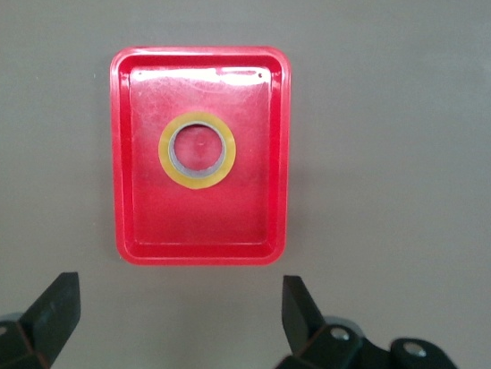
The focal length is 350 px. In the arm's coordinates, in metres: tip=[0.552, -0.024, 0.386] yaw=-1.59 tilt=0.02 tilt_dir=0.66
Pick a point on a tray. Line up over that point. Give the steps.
Tray: pixel (199, 55)
Where the gripper would land: (199, 172)
Offset right in the picture ≈ 0.003 m
Offset up in the picture ≈ 0.170 m
Picture right, in the arm's axes = (cos(yaw), sin(yaw)) = (cos(-1.59), sin(-1.59)) = (-0.019, -1.000)
Picture up, in the arm's axes = (-sin(yaw), cos(yaw)) = (1.000, -0.019)
Move = offset right * picture right + offset up * picture up = 0.003 * (-0.019, -1.000) + 0.170 * (1.000, -0.019) = (0.170, -0.006) m
Target = tip + move = (0.552, -0.024) + (0.170, -0.006) = (0.722, -0.030) m
Length of the move = sqrt(0.170^2 + (-0.006)^2) = 0.170 m
Already lined up (within 0.02 m)? 0.170 >= 0.02, so no
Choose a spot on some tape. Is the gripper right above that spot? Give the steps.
Tape: pixel (196, 150)
Where the gripper would land: (199, 172)
Offset right in the picture ≈ -0.006 m
Offset up in the picture ≈ 0.031 m
Picture right, in the arm's axes = (cos(yaw), sin(yaw)) = (cos(-1.59), sin(-1.59)) = (-0.019, -1.000)
Picture up, in the arm's axes = (-sin(yaw), cos(yaw)) = (1.000, -0.019)
Move = offset right * picture right + offset up * picture up = -0.006 * (-0.019, -1.000) + 0.031 * (1.000, -0.019) = (0.031, 0.005) m
Target = tip + move = (0.552, -0.024) + (0.031, 0.005) = (0.583, -0.019) m
Length of the move = sqrt(0.031^2 + 0.005^2) = 0.031 m
Lined up (within 0.02 m)? 0.031 >= 0.02, so no
